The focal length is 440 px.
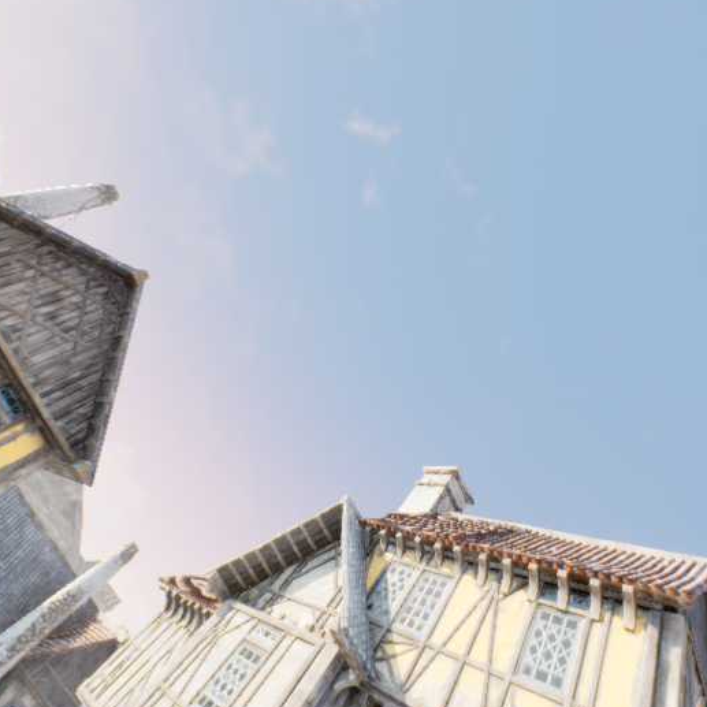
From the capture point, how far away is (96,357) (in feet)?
32.5

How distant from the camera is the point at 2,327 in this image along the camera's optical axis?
8.77m

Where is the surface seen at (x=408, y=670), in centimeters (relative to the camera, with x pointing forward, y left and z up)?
(777, -94, -541)

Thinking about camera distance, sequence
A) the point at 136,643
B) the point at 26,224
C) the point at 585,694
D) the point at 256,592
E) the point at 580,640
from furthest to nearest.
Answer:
1. the point at 136,643
2. the point at 256,592
3. the point at 26,224
4. the point at 580,640
5. the point at 585,694

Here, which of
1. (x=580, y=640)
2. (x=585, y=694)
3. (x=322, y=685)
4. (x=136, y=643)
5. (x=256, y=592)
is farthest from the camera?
(x=136, y=643)

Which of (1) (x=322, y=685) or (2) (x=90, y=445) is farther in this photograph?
(2) (x=90, y=445)

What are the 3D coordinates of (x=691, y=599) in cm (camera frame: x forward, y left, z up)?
(673, -509, -369)

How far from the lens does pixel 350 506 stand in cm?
1131

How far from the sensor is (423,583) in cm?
935

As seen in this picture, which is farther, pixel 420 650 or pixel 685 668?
pixel 420 650

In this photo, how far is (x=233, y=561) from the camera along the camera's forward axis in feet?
36.5

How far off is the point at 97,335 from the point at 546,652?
1066 centimetres

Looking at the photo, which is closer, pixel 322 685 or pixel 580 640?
pixel 580 640

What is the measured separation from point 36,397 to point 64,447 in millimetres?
1202

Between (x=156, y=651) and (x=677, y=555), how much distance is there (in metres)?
13.2

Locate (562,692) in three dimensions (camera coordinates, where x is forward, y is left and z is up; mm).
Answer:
(6613, -3058, -4927)

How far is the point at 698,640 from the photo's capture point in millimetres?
8170

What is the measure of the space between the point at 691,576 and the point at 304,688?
7.24 m

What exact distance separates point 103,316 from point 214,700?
8047mm

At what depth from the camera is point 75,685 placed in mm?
18277

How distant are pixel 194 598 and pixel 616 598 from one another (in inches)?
421

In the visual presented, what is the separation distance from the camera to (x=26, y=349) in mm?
9036

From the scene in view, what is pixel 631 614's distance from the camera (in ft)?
23.2
